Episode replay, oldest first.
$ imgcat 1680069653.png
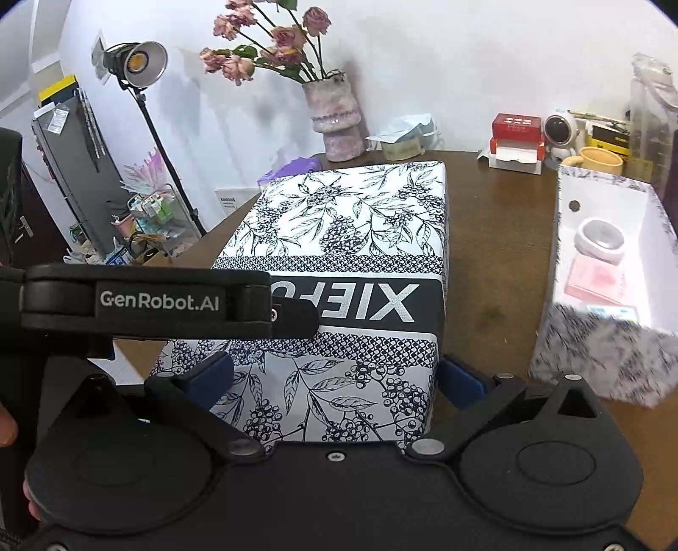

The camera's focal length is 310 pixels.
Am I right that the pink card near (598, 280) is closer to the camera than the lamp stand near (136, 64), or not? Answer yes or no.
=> yes
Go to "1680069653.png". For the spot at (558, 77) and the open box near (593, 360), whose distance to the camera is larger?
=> the spot at (558, 77)
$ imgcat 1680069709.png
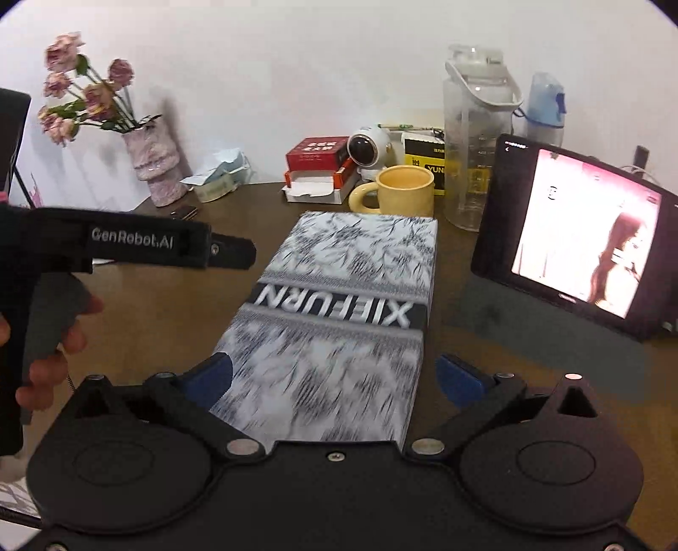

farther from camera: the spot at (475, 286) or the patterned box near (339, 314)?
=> the spot at (475, 286)
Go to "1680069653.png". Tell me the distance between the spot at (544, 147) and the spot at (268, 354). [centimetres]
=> 64 cm
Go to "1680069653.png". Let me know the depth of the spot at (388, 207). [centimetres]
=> 18 cm
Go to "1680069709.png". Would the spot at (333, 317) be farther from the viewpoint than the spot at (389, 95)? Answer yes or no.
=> no
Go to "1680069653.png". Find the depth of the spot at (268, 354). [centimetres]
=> 14 cm
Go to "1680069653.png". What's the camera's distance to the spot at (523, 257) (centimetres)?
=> 37 cm
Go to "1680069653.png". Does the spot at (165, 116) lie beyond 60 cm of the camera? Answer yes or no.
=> yes
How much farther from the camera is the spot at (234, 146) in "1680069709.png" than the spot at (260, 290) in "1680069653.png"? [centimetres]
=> 60 cm
